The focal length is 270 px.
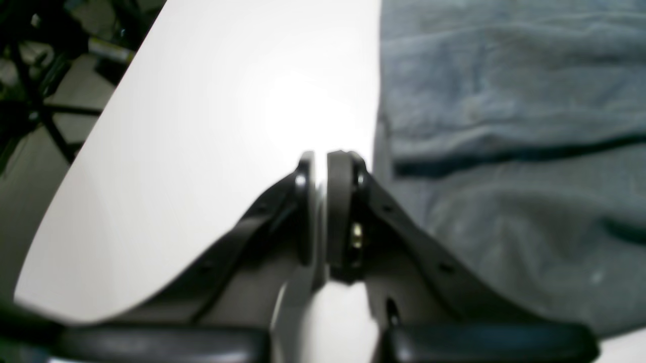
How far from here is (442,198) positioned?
0.10m

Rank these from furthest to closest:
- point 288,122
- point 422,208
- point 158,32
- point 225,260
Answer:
1. point 158,32
2. point 288,122
3. point 422,208
4. point 225,260

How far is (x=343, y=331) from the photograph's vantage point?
0.295 ft

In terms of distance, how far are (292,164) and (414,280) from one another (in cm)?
8.0

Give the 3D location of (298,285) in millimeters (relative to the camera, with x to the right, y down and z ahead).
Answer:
(-11, 38, 102)

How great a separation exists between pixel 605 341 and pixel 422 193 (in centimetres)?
6.3

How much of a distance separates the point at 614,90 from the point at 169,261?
0.19 meters

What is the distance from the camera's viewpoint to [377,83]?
0.13m

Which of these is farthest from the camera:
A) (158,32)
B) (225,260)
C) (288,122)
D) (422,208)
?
(158,32)

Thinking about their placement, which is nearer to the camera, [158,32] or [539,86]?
[539,86]

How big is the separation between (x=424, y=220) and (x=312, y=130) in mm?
69

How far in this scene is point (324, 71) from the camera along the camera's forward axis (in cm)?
15.1

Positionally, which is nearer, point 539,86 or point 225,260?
point 225,260

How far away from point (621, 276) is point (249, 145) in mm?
150

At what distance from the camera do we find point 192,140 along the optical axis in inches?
6.48

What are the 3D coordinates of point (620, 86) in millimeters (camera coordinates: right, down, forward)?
(103, -34, 94)

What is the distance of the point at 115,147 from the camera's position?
19.3cm

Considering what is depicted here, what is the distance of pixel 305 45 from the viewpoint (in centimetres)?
16.8

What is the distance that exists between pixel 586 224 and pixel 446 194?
0.129 ft

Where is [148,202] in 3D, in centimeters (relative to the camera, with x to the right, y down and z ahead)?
(-10.1, 1.0, 15.3)

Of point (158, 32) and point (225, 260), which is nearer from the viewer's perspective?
point (225, 260)

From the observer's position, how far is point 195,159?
0.16 meters

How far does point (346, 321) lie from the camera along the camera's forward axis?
0.09 m
